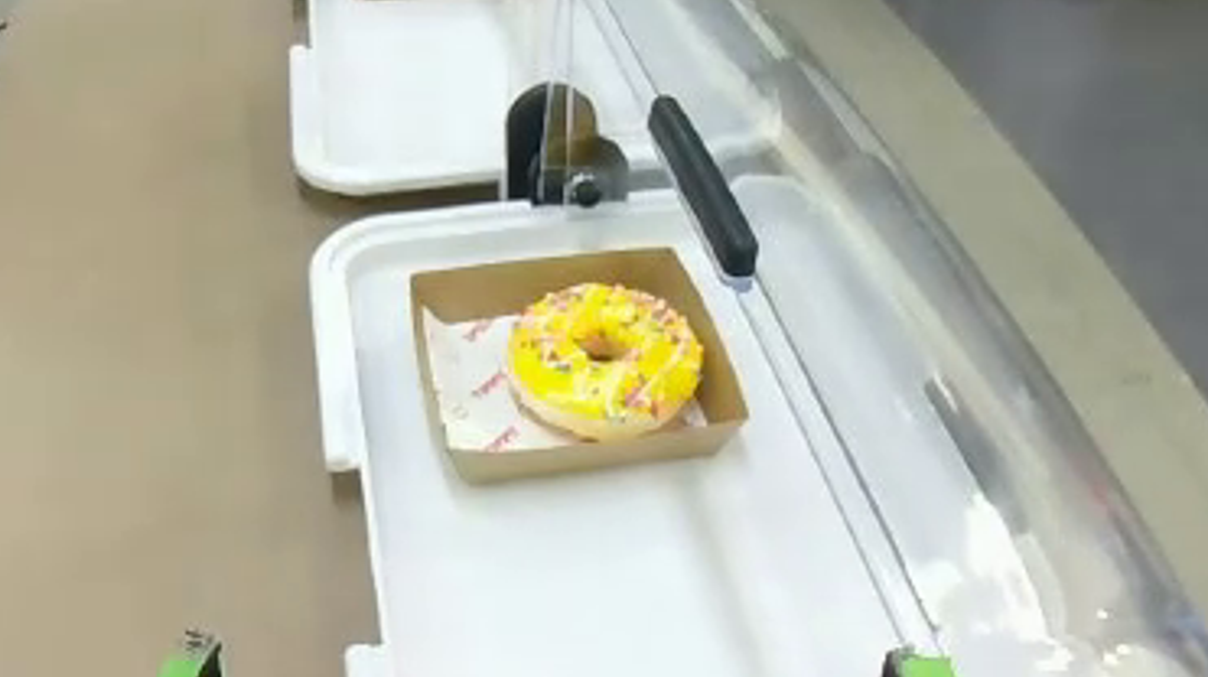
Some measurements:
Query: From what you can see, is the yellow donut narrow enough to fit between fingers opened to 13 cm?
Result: yes
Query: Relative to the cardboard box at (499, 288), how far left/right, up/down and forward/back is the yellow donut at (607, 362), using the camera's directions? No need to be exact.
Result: right: 5 cm / down: 4 cm / back: 5 cm
